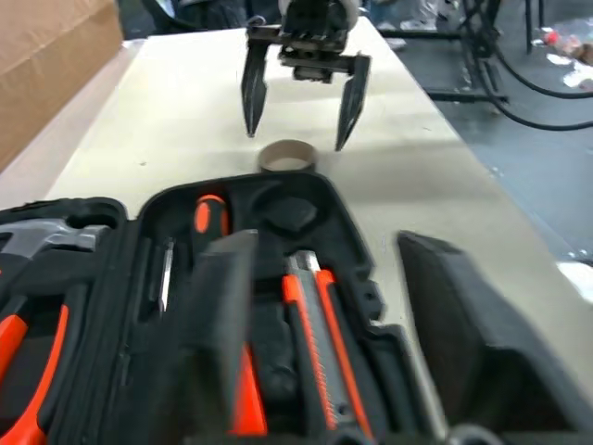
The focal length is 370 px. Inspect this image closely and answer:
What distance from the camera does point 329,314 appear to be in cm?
19.2

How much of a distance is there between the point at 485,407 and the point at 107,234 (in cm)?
23.7

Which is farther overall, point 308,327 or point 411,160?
point 411,160

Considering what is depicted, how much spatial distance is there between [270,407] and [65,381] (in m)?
0.094

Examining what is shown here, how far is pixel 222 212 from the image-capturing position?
25.6 cm

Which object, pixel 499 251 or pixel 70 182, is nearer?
pixel 499 251

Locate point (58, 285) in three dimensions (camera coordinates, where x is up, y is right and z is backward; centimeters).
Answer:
(-3.5, -13.8, -21.1)

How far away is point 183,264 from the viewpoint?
228 mm

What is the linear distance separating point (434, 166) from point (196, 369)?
283 millimetres

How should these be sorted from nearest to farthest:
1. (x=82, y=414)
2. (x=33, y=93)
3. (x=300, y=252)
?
(x=82, y=414)
(x=300, y=252)
(x=33, y=93)

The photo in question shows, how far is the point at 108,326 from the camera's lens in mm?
185

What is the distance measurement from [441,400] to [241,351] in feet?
0.146

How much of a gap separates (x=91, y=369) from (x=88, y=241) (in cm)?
10.0

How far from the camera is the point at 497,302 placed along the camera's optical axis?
0.069 meters

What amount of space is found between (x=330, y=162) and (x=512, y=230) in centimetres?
14.9

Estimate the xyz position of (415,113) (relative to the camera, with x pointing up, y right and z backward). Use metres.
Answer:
(0.116, 0.124, -0.378)

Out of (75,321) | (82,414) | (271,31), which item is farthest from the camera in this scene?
(271,31)

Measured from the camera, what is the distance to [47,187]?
32.2 cm

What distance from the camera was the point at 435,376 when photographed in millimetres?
79

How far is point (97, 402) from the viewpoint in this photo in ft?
0.515

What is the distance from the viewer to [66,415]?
15.4cm

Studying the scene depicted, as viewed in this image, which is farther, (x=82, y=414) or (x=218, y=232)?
(x=218, y=232)

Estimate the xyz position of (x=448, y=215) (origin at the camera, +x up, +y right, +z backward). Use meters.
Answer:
(0.007, 0.110, -0.263)
